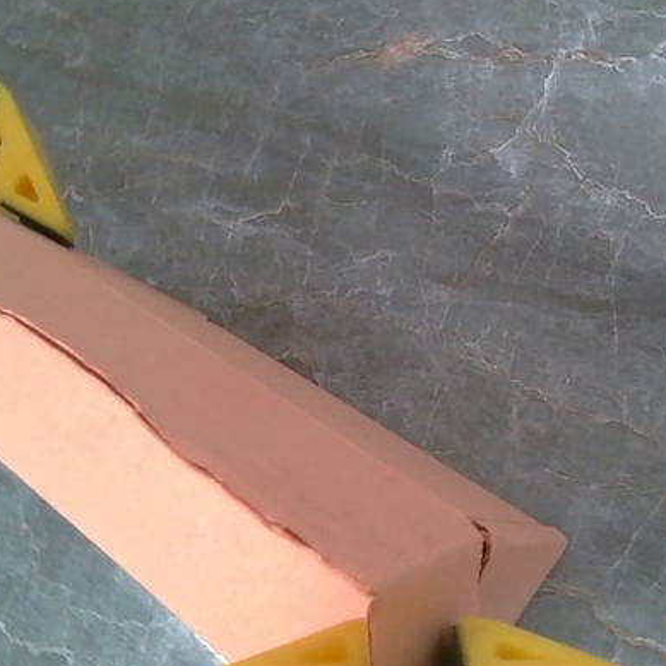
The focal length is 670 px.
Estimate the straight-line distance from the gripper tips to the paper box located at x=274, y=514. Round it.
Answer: approx 3 cm
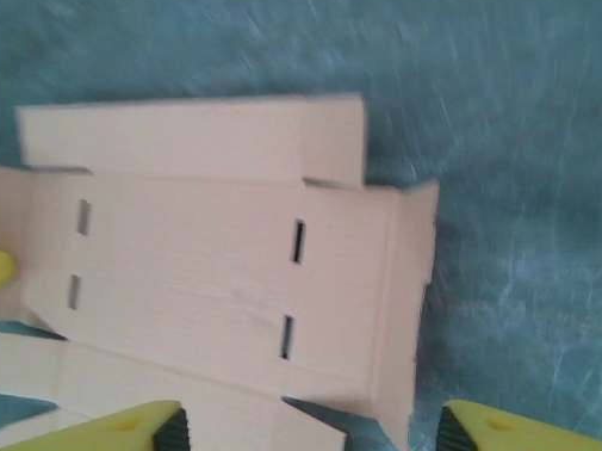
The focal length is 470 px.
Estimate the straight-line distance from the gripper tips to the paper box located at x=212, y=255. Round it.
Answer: approx 16 cm
